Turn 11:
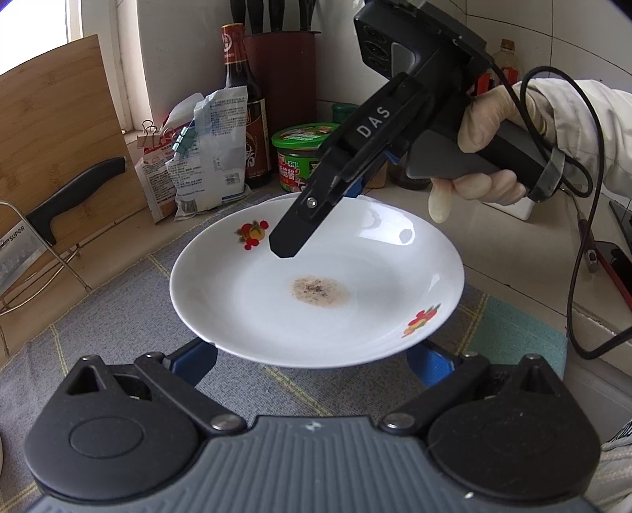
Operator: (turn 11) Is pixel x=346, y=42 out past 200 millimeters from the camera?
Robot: Yes.
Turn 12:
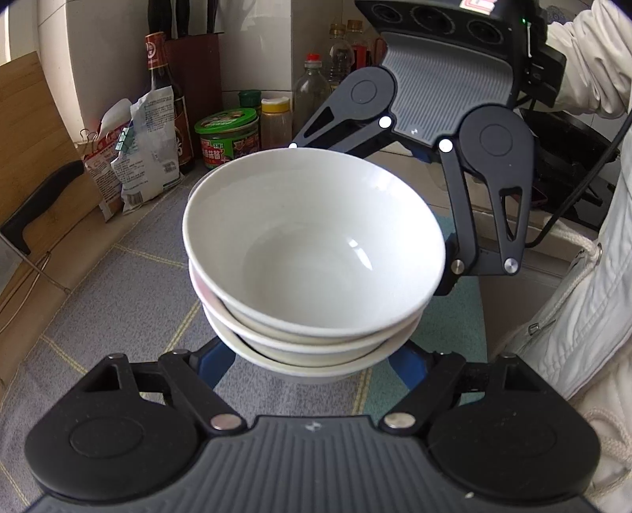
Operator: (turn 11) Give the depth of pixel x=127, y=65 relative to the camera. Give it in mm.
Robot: 329 millimeters.
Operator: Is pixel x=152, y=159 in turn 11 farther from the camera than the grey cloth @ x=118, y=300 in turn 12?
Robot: Yes.
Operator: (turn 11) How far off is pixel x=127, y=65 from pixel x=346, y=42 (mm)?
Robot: 354 millimeters.
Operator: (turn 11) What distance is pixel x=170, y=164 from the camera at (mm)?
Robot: 324 millimeters.
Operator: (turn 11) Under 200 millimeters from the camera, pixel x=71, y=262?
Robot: No.
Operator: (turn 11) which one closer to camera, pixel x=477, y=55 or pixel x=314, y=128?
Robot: Pixel x=477, y=55.
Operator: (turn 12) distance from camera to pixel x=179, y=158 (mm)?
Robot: 416 millimeters.
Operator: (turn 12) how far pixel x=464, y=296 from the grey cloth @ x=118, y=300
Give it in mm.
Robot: 336 millimeters.
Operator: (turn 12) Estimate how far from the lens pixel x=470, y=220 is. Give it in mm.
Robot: 124 millimeters.
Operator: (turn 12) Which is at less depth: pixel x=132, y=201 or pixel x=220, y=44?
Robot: Pixel x=132, y=201.
